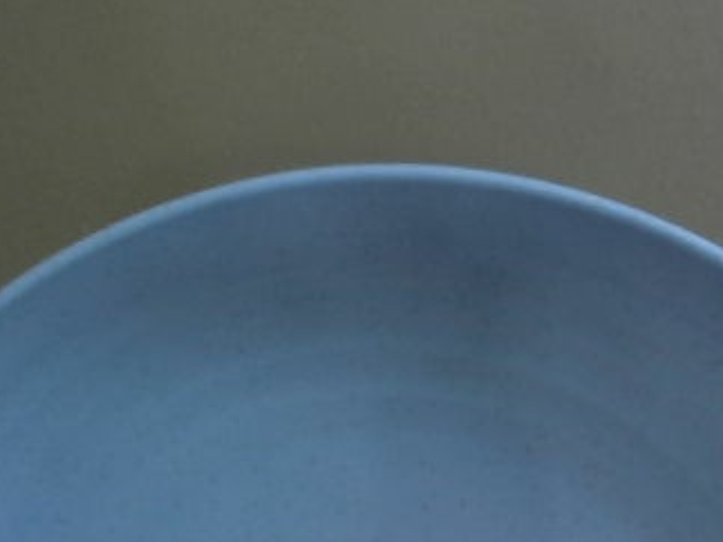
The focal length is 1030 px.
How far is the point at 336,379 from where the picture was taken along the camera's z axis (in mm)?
198

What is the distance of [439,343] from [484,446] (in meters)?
0.021

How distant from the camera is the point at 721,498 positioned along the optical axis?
19.2cm

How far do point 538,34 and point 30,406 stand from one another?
0.122 metres

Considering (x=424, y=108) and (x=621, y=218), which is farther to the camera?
(x=424, y=108)

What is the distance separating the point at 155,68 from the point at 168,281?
5.1 cm

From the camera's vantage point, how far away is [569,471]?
197 mm

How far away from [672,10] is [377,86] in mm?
62

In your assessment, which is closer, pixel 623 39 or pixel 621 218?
pixel 621 218

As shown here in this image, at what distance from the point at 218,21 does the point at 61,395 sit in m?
0.081

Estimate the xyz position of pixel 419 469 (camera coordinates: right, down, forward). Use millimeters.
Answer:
(11, 37, 198)

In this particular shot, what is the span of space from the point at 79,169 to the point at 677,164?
11.9 cm

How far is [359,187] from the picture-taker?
177mm

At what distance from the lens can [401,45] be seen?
20.8 cm

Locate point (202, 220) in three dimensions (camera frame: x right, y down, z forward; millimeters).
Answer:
(-27, -9, 176)

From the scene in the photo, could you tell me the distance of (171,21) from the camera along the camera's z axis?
209mm

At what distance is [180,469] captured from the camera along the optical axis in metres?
0.198

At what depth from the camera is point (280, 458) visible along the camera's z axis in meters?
0.199

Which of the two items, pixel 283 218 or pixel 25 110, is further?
pixel 25 110

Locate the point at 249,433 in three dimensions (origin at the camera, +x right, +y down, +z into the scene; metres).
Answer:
(-0.021, 0.031, 0.198)

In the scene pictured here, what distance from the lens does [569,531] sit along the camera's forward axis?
197 mm
